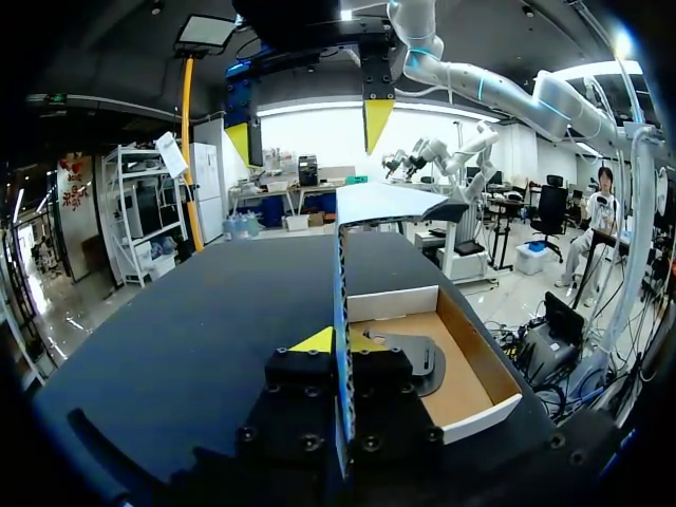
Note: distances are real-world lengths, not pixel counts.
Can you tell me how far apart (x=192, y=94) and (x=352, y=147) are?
3.58m

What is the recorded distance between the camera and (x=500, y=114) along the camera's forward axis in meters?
3.78

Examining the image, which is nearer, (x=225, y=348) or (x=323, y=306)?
(x=225, y=348)

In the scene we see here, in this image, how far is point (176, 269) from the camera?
1.649ft

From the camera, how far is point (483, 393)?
0.472 ft

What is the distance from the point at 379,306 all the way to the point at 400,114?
5094mm

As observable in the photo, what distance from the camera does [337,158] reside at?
4.48 m

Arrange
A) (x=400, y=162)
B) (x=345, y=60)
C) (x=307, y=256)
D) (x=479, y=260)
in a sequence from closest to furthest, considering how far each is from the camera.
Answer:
1. (x=307, y=256)
2. (x=479, y=260)
3. (x=400, y=162)
4. (x=345, y=60)

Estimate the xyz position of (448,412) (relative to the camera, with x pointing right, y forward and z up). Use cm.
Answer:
(9.3, 13.6, -14.2)

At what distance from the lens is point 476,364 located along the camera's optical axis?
17.6cm

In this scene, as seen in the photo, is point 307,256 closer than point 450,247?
Yes

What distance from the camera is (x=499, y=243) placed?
241.4 centimetres

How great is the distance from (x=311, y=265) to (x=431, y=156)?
1.24m

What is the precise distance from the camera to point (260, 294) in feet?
1.22

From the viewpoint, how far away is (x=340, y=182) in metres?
4.39

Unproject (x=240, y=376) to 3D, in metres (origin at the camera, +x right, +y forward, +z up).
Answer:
(-0.108, 0.195, -0.139)

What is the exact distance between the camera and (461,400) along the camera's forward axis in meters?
0.14

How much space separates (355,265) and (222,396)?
0.35m

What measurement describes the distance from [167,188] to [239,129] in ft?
13.13

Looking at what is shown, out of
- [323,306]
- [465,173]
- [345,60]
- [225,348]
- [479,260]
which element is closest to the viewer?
[225,348]

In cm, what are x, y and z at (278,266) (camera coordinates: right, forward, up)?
(-13.8, 48.6, -4.2)

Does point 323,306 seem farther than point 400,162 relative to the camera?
No

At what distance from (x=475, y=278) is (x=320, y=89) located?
434.0 centimetres
